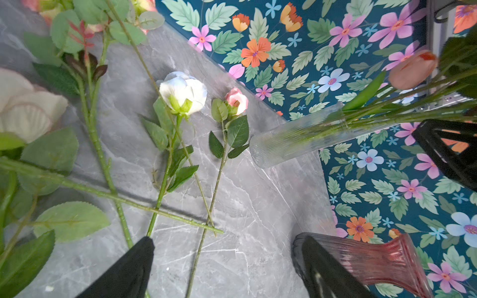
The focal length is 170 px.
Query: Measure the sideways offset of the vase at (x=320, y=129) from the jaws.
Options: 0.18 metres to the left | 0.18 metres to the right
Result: 0.18 metres to the right
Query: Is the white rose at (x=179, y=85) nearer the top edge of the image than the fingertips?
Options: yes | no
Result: yes
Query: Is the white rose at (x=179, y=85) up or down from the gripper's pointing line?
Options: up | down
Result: up
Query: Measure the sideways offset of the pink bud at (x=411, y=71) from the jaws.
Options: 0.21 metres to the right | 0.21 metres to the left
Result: 0.21 metres to the right
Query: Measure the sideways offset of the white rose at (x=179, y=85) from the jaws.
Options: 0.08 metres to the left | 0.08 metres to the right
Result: 0.08 metres to the left
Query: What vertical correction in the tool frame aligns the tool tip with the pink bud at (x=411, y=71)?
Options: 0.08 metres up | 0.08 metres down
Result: 0.08 metres up
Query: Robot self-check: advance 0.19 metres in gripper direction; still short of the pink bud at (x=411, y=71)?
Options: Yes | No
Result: No
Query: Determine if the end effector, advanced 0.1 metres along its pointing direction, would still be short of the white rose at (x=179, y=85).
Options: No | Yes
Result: Yes
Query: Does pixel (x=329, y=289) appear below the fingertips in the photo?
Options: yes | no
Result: yes
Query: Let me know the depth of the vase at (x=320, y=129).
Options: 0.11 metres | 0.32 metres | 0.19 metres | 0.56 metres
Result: 0.32 metres
